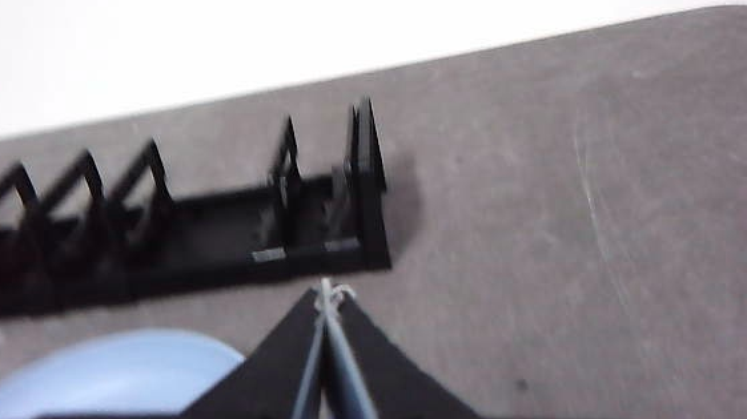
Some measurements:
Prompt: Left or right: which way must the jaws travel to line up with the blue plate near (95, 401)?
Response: left

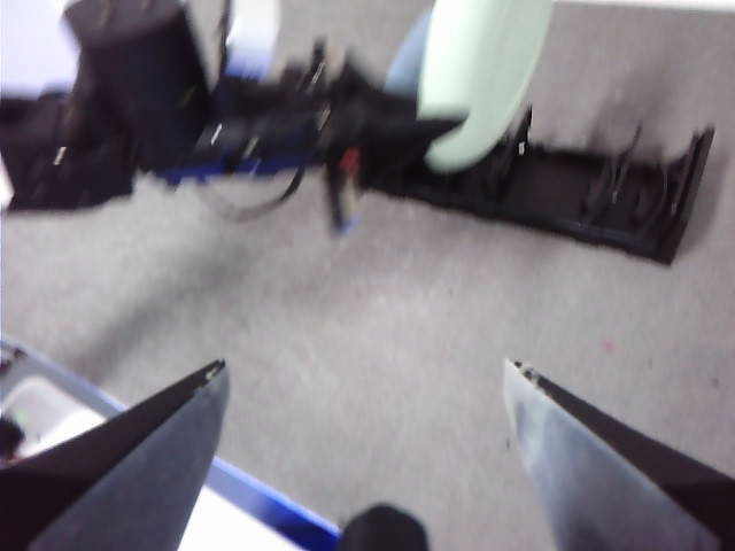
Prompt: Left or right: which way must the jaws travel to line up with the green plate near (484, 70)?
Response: right

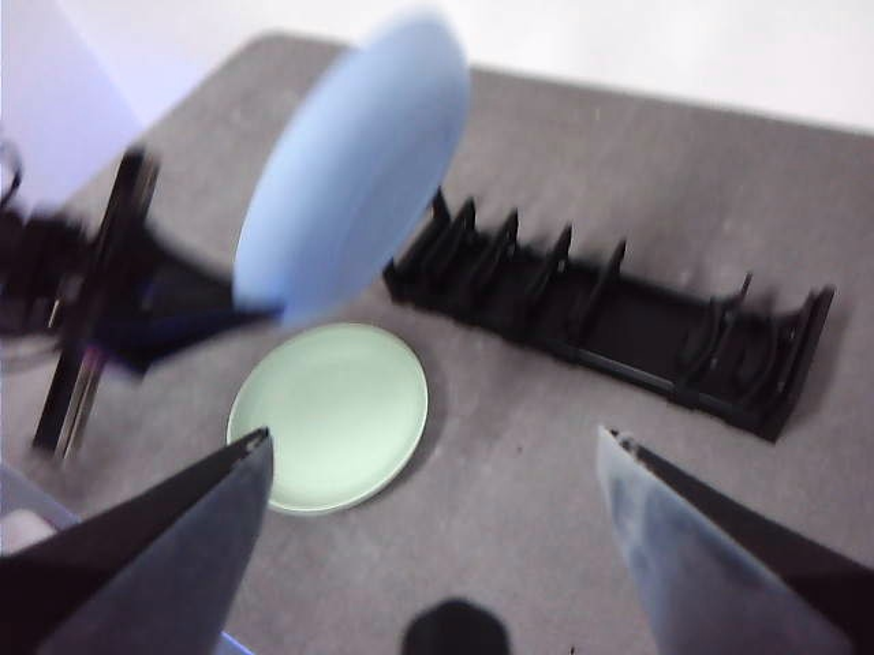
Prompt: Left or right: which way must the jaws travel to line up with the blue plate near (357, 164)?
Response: left

